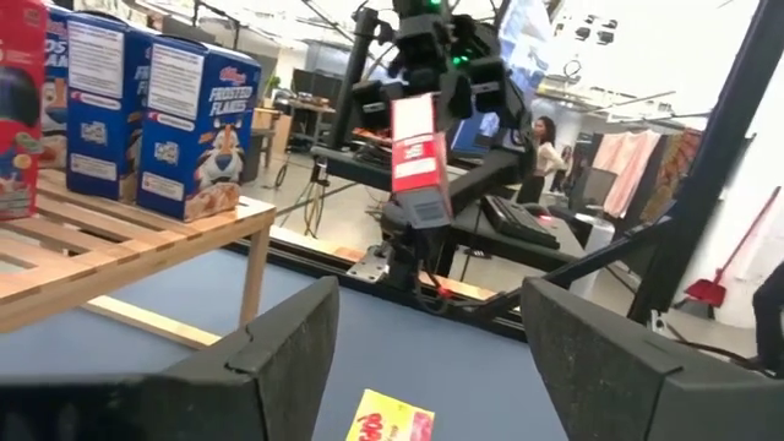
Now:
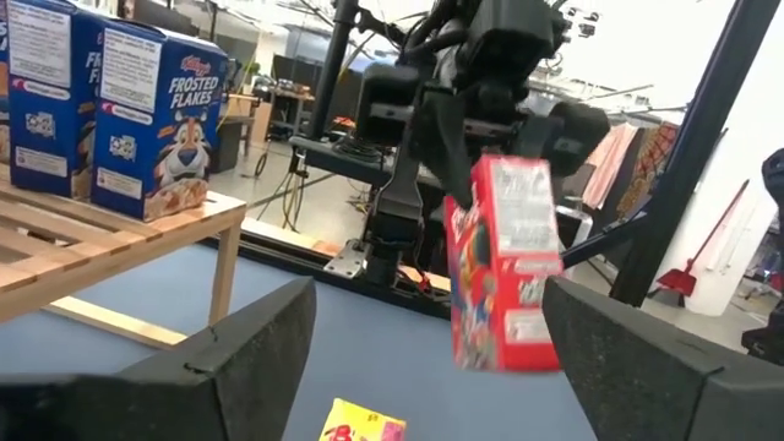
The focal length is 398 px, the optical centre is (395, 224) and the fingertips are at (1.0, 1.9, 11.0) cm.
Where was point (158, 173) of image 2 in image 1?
[198, 176]
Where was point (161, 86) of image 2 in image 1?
[202, 95]
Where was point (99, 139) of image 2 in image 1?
[145, 145]
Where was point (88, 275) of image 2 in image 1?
[138, 269]
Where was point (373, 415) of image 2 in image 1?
[402, 406]
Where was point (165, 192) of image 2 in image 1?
[204, 195]
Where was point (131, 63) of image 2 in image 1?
[176, 74]
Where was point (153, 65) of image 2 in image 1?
[196, 76]
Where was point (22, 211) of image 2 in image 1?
[76, 212]
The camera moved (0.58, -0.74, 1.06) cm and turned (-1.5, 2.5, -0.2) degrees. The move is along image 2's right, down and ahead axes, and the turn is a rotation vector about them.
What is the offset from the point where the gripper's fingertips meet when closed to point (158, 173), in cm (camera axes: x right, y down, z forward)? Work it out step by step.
Same point in image 1: (198, 176)
Lens distortion: small
Corrected for the turn = (198, 176) rotated by (1.5, -2.5, 0.2) degrees = (175, 163)
Disparity in x = 175 - 158 = 17 px
Pixels from centre = 175 - 395 = -220 px
Depth = (focal length * move right - pixels from centre * move ahead) / disparity = (398 * 0.58 - (-220) * 1.06) / 17 = (230.84 - (-233.2)) / 17 = 464.04 / 17 = 27.3 cm
Right of the camera = (x - centre x) * depth / focal length = (158 - 395) * 27.3 / 398 = -16.3 cm
Down from the camera = (y - centre y) * depth / focal length = (173 - 224) * 27.3 / 398 = -3.5 cm
Offset = (right, down, depth) - fingertips = (-16.3, -3.5, 27.3) - (1.0, 1.9, 11.0) = (-17.3, -5.4, 16.3) cm
If I closed now, would that point be between the fingertips? no
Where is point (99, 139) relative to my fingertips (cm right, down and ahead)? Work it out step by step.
Same point in image 1: (145, 145)
Lens distortion: small
Corrected for the turn = (145, 145) rotated by (1.5, -2.5, 0.2) degrees = (119, 131)
Disparity in x = 119 - 99 = 20 px
Pixels from centre = 119 - 395 = -276 px
Depth = (focal length * move right - pixels from centre * move ahead) / disparity = (398 * 0.58 - (-276) * 1.06) / 20 = (230.84 - (-292.56)) / 20 = 523.4 / 20 = 26.2 cm
Right of the camera: about -19.7 cm
Down from the camera: about -5.7 cm
Offset = (right, down, depth) - fingertips = (-19.7, -5.7, 26.2) - (1.0, 1.9, 11.0) = (-20.7, -7.6, 15.2) cm
If I closed now, would that point be between the fingertips? no
